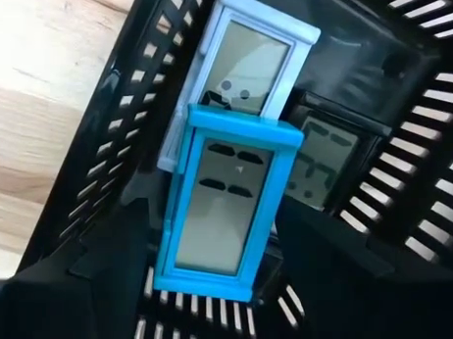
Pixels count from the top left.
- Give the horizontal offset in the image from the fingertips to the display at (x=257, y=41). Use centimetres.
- That's 1.1 cm right.
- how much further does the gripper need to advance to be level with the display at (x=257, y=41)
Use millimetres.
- 11 mm or so.
